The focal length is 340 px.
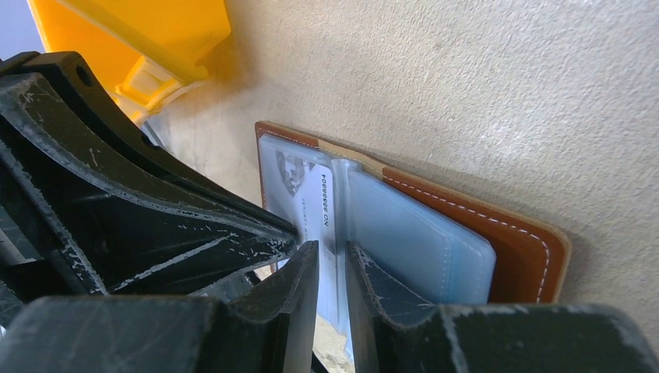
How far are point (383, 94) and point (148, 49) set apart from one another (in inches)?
4.63

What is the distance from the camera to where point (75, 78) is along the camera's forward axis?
0.118 metres

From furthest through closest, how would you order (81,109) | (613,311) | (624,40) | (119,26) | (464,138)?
(119,26) → (81,109) → (464,138) → (624,40) → (613,311)

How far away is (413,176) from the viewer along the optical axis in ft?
0.364

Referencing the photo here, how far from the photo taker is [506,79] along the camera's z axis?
8.3 centimetres

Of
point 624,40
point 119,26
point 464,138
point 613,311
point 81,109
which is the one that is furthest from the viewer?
point 119,26

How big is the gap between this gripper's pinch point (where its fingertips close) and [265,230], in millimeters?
32

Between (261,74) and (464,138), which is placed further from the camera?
(261,74)

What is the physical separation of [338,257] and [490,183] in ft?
0.250

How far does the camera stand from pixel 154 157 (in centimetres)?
13.7

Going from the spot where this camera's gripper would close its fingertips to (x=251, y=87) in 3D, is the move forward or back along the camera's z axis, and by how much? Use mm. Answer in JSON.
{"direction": "forward", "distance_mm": 41}

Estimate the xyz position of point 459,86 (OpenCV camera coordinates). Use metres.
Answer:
(0.034, -0.029, 0.093)

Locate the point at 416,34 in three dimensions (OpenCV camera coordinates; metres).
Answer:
(0.024, -0.046, 0.099)

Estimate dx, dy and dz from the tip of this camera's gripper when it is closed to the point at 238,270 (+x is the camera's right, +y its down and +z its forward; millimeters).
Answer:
(-44, 11, 11)

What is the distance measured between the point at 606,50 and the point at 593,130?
0.016 meters

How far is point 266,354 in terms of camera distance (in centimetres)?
5.0

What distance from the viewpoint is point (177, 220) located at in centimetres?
13.6

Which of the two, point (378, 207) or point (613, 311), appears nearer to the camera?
point (613, 311)

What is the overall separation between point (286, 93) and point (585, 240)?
0.132 metres

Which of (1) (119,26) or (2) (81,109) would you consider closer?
(2) (81,109)

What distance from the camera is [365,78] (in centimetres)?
12.0

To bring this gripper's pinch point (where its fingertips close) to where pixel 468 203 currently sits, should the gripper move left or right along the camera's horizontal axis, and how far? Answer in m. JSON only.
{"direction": "right", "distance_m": 0.040}

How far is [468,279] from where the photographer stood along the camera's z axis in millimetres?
93

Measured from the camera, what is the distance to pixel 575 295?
8.4 centimetres

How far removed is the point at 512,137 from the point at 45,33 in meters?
0.278

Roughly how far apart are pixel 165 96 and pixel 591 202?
0.225 metres

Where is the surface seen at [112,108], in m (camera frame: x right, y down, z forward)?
(-0.088, -0.033, 0.132)
